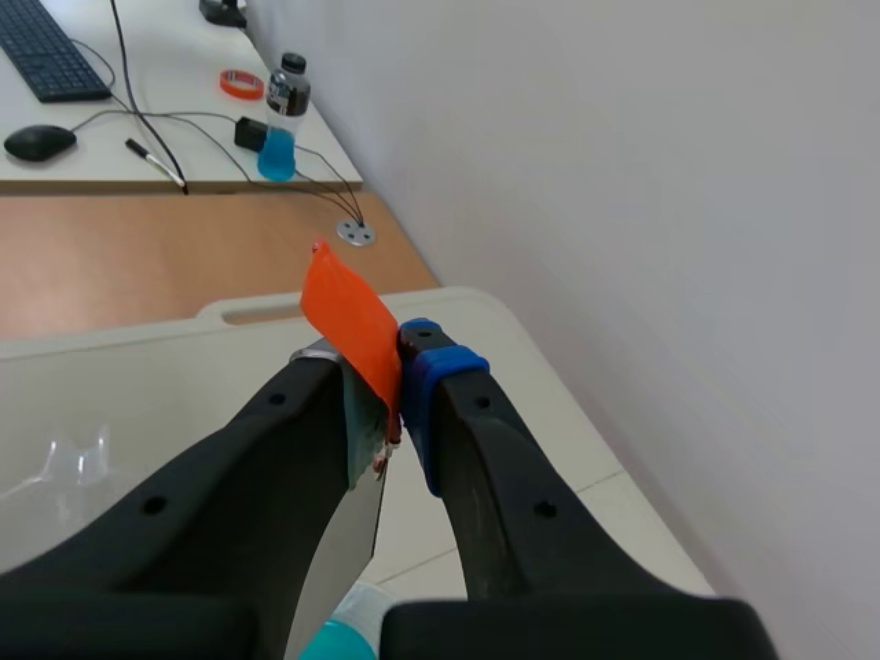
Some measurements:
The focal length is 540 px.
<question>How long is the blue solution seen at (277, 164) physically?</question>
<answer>Approx. 92 mm</answer>
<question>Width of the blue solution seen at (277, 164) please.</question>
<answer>Approx. 62 mm</answer>
